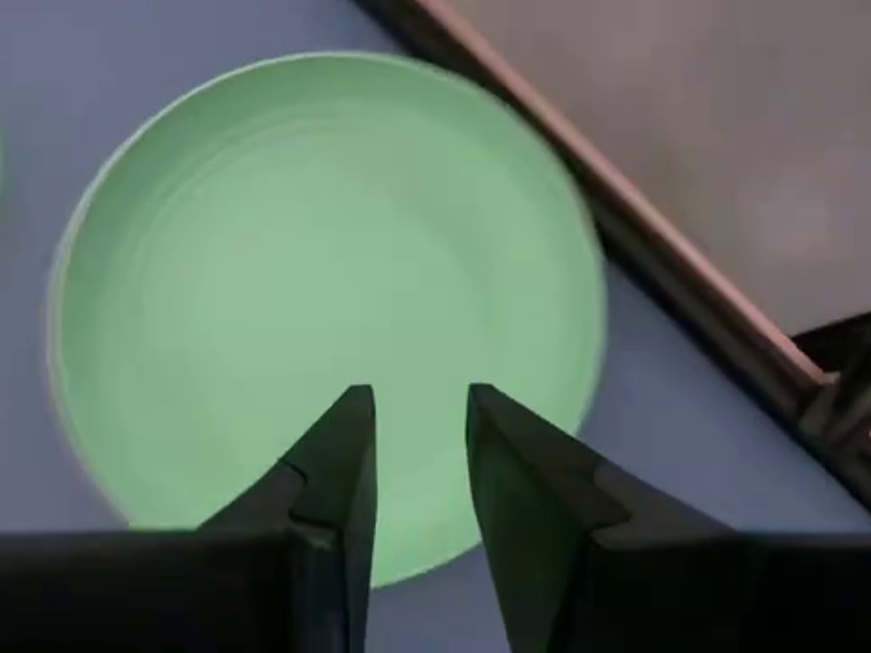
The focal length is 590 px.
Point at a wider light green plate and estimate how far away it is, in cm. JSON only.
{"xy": [331, 238], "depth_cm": 30.8}
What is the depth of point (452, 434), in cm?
27.9
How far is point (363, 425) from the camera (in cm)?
8.8
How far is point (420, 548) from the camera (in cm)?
24.5
